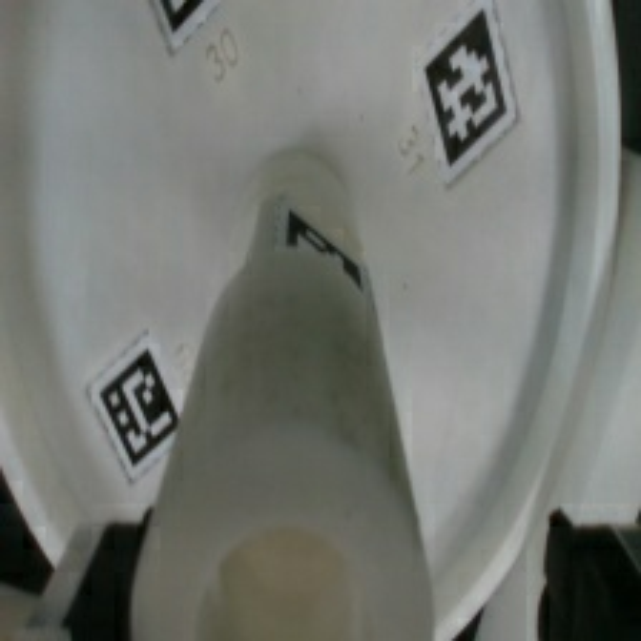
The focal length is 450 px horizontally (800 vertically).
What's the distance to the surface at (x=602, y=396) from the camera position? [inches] approx. 5.9 in
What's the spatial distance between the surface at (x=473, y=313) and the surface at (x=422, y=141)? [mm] approx. 41 mm
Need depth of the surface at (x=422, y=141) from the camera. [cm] approx. 14.8 cm
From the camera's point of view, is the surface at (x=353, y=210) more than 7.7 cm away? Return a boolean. true
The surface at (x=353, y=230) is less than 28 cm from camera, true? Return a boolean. true
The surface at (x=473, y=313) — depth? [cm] approx. 16.2 cm
